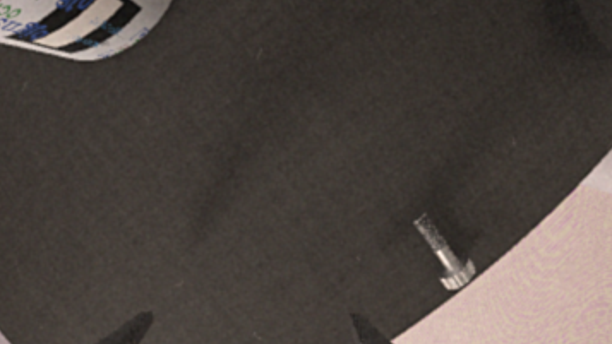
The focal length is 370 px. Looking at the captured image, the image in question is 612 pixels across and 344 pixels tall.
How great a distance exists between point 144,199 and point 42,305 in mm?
81

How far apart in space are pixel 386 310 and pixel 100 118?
0.452 ft

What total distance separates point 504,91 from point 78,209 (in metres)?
0.179

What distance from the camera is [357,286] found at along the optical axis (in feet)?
0.463

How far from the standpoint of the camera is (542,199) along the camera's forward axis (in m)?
0.142

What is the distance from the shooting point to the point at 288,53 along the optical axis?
127 millimetres

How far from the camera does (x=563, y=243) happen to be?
1.058m

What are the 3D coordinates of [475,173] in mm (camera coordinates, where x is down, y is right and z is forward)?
(0, 68, 138)

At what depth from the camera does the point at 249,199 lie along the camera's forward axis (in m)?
0.134

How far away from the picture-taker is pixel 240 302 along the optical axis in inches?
5.48

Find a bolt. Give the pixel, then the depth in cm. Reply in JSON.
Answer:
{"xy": [453, 266], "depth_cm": 13.2}

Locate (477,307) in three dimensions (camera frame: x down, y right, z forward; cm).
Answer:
(42.7, 56.6, 106.6)

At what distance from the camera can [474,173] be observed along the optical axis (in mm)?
138

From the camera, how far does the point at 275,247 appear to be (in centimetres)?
13.7
